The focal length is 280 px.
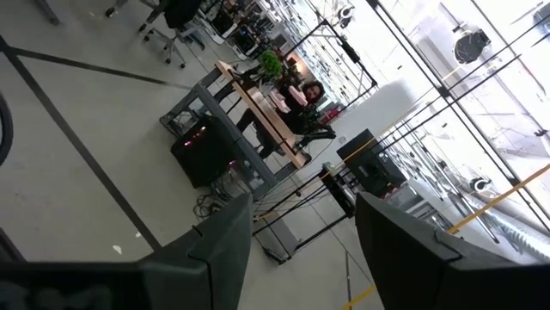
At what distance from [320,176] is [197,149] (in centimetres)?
120.3

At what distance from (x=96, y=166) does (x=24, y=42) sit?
1065 millimetres

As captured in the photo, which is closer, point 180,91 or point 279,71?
point 279,71

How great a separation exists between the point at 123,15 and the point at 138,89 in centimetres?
161.1

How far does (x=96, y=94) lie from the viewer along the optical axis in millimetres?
2175

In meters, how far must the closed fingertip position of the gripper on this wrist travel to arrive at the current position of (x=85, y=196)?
1.787

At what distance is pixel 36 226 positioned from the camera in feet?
4.051

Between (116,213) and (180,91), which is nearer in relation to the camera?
(116,213)

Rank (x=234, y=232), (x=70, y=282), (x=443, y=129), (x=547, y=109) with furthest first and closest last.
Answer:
(x=443, y=129), (x=547, y=109), (x=234, y=232), (x=70, y=282)

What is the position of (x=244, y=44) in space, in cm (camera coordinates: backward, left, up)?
(-408.4, 46.6, 166.3)

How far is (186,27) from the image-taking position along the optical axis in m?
3.690

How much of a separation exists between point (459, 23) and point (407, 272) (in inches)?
158.02

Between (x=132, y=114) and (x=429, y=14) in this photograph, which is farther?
(x=429, y=14)

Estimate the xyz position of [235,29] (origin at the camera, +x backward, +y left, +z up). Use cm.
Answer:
(-408.5, 59.4, 188.2)

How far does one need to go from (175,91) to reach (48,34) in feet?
4.496

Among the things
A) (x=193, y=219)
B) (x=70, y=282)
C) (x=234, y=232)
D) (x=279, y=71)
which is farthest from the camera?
(x=279, y=71)

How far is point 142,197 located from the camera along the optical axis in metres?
1.862

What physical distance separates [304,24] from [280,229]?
271.8 centimetres

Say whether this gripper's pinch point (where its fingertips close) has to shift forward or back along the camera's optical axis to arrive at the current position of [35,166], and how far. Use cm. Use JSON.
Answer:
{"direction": "forward", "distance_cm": 129.7}

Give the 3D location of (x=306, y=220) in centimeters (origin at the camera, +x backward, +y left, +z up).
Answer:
(-381.8, -41.9, -87.9)

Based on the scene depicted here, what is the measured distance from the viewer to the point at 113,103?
2266 millimetres

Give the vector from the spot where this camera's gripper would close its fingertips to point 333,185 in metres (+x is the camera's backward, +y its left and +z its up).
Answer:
(-2.491, -0.532, -0.249)

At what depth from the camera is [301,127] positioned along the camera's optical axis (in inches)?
112.77

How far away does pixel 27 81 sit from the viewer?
1.716m

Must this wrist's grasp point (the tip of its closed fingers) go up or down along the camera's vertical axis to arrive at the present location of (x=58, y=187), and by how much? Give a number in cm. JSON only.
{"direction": "down", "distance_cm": 14.0}

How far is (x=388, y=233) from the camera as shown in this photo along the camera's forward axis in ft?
0.257

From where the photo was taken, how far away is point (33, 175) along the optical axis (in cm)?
137.4
